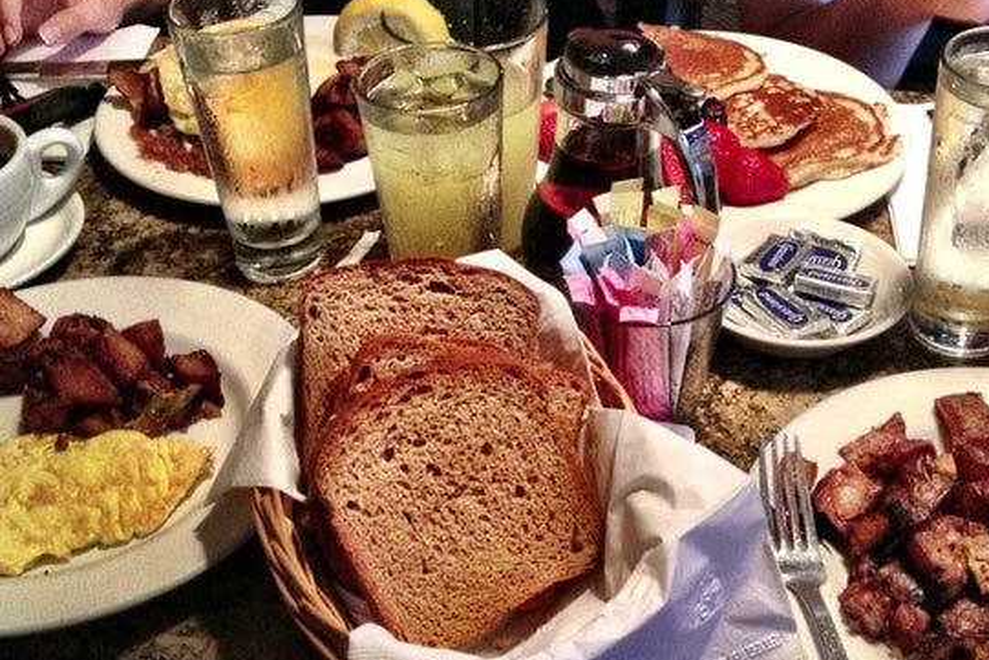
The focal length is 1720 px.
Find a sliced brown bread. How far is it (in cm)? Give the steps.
Location: (454, 496)
Edge pixels: (384, 379), (516, 609)
Apparent size = √((516 - 384)² + (609 - 379)²) = 265 px
Real size ≈ 11.0 cm
Depth = focal length × real size / apparent size = 1720 × 11.0 / 265 = 71.4 cm
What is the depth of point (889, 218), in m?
0.967
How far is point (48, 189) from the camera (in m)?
0.953
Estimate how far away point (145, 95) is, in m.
1.023
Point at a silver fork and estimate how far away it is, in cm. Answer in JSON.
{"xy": [825, 633], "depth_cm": 68.5}
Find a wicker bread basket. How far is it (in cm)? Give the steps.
Location: (315, 574)
Edge pixels: (278, 589), (611, 373)
Apparent size = √((611 - 278)² + (589 - 373)²) = 397 px
Real size ≈ 15.6 cm
Depth = focal length × real size / apparent size = 1720 × 15.6 / 397 = 67.6 cm
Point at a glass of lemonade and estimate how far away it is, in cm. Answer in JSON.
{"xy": [253, 117], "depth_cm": 87.8}
